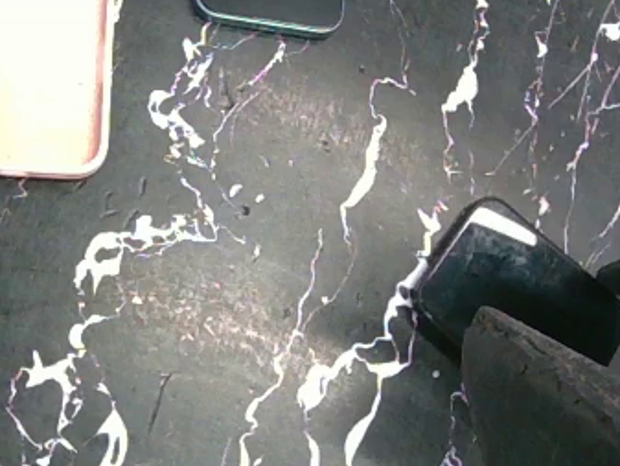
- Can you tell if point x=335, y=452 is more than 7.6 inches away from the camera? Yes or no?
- Yes
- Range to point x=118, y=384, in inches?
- About 13 inches from the camera.
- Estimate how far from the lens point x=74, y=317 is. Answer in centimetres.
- About 32 centimetres.
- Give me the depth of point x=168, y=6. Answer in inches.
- Approximately 14 inches.
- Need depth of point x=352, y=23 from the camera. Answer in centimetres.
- Close to 38 centimetres.
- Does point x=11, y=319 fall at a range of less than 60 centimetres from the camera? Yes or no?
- Yes
